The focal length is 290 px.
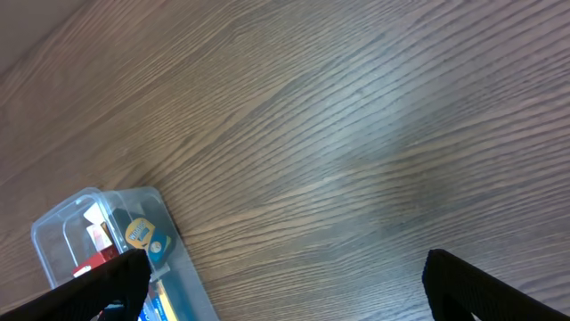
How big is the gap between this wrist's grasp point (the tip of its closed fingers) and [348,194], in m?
0.25

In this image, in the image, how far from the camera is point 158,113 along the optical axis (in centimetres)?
40.5

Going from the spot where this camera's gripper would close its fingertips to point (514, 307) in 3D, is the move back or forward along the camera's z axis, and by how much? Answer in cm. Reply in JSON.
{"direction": "back", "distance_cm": 3.7}

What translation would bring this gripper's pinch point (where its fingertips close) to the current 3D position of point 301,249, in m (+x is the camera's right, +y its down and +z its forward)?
(0.023, 0.075, 0.258)

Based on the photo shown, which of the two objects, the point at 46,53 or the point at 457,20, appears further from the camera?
the point at 46,53

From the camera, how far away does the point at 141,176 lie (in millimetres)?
424

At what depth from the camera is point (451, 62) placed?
286mm

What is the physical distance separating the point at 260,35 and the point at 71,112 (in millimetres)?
340

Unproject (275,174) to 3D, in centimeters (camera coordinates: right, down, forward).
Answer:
(-0.8, 1.8, 35.6)

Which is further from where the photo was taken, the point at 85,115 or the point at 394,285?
the point at 85,115

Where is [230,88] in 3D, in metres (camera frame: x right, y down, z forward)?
(-0.066, -0.089, 0.366)

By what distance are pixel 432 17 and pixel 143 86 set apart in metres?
0.37

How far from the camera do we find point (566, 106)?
0.26m

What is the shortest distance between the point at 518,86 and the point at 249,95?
0.28 m

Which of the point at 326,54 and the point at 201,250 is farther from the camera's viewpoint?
the point at 201,250

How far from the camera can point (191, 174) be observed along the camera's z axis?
39.5 cm

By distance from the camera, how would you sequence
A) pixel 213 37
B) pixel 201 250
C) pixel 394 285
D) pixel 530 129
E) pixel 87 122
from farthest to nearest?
pixel 87 122
pixel 201 250
pixel 213 37
pixel 394 285
pixel 530 129

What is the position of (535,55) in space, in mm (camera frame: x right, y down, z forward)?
(233, -95, 264)

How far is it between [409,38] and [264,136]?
7.48 inches

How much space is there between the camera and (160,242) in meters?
0.38

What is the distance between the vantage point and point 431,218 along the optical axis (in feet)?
0.99

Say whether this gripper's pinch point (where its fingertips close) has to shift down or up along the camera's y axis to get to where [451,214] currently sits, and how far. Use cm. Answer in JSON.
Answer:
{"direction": "down", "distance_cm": 2.2}

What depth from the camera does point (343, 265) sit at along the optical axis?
337mm

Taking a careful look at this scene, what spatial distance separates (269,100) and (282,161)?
7.6 cm

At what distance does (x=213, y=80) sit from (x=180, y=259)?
24.8 cm

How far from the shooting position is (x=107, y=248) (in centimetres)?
36.1

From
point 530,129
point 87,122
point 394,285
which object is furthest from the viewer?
point 87,122
